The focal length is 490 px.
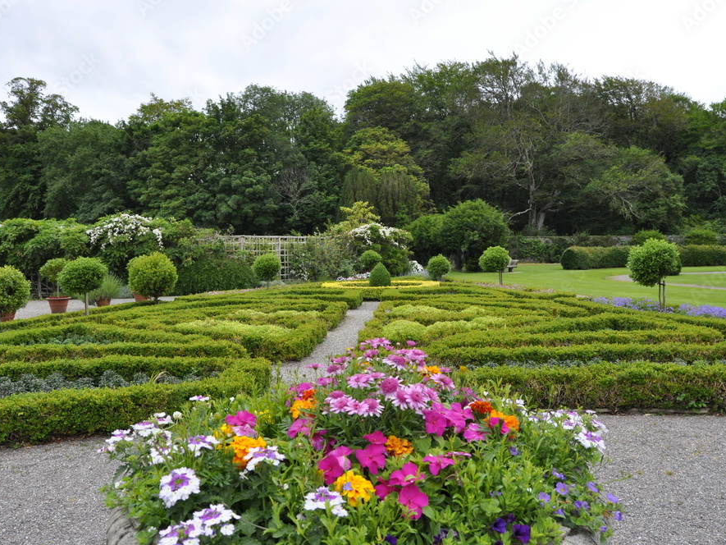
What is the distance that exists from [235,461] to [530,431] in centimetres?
130

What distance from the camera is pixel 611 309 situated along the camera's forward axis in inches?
303

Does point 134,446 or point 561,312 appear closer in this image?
point 134,446

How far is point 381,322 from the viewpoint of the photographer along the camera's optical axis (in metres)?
7.50

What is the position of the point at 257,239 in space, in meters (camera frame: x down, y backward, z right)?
(-1.11, -16.52, -3.50)

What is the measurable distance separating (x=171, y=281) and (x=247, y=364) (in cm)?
561

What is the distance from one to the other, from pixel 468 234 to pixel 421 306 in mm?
13046

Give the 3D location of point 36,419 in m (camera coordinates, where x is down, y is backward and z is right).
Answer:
(1.09, -3.71, -2.42)

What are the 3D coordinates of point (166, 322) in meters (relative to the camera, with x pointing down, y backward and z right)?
(0.74, -7.39, -2.92)

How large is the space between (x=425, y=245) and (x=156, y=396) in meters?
19.5

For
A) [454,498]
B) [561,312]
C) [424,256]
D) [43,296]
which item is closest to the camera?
[454,498]

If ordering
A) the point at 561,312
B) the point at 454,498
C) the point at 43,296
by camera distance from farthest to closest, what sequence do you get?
the point at 43,296 > the point at 561,312 > the point at 454,498

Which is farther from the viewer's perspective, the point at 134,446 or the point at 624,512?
the point at 624,512

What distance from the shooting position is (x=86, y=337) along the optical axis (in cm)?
658

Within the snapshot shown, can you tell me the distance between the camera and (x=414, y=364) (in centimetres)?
257

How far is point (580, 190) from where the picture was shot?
30.2 meters

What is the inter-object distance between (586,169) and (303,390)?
31452 millimetres

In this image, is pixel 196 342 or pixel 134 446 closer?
pixel 134 446

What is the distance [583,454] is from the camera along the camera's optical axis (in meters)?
2.17

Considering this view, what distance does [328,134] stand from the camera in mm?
28872

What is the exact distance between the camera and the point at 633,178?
28155 millimetres

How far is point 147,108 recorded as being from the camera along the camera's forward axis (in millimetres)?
28715

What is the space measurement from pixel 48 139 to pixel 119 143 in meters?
5.09
